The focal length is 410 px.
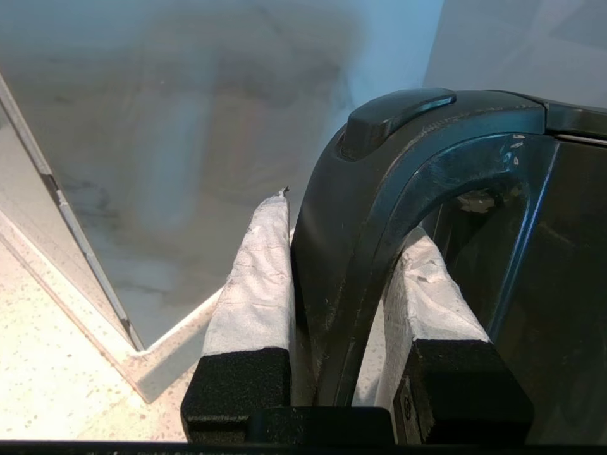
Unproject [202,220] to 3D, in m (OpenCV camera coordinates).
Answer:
(-0.073, -0.005, 0.294)

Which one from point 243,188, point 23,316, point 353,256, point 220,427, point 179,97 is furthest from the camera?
point 23,316

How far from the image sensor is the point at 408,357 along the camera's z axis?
0.085 meters

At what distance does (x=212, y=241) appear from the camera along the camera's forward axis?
31.5cm

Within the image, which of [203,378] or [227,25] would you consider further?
[227,25]

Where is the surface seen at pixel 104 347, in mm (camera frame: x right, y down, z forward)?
(-157, 94, 317)

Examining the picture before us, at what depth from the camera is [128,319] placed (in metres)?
0.283

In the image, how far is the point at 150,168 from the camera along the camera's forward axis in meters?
0.235

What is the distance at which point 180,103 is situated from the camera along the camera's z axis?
9.16 inches

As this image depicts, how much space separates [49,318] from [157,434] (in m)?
0.161

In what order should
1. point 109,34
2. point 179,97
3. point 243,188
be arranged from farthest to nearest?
point 243,188, point 179,97, point 109,34

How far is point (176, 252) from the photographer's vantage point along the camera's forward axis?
288mm

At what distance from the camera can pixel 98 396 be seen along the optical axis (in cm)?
32.7

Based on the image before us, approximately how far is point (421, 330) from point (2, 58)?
0.579 feet

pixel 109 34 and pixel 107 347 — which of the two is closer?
pixel 109 34

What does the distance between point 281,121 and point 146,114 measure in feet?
0.400

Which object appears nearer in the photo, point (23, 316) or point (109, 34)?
point (109, 34)

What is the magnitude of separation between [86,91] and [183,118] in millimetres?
60

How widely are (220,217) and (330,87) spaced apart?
0.147 metres

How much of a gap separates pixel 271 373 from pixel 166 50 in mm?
191

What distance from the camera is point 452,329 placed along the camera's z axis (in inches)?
3.37

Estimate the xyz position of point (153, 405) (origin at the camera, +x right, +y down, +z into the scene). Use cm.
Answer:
(-12.1, 14.4, 32.6)

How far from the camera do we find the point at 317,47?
31.3 centimetres
